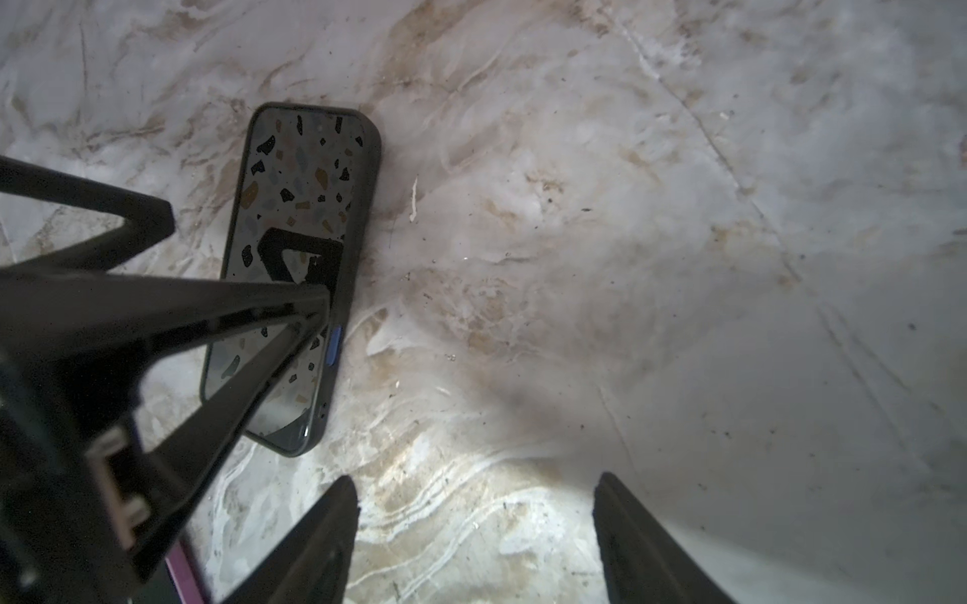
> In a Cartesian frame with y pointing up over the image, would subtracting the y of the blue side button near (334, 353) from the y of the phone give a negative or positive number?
positive
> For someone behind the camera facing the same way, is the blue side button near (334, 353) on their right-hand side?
no
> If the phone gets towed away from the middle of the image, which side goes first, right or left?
left
